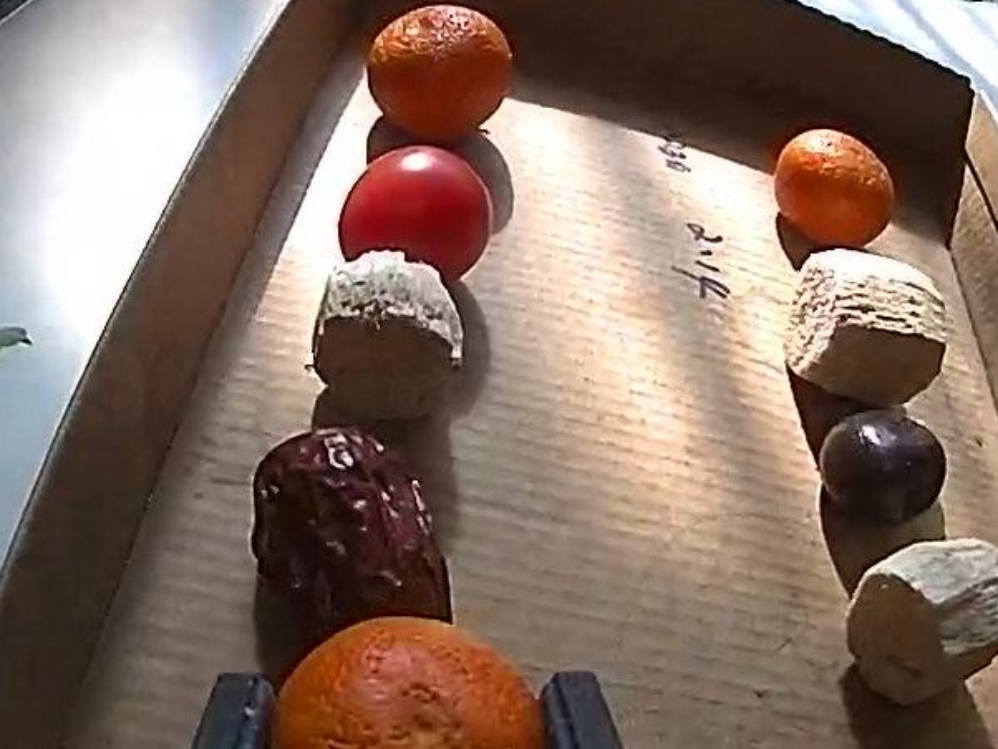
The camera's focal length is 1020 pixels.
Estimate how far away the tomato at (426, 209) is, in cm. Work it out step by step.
Real span ≈ 2.9 cm
Edges: (349, 193), (490, 222)
Span in the image = √((490 − 349)² + (222 − 193)²) = 144 px
Depth = focal length × real span ÷ span in the image = 1020 × 2.9 ÷ 144 = 20.5 cm
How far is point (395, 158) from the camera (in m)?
0.200
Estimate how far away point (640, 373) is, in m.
0.212
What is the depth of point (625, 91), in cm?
28.3
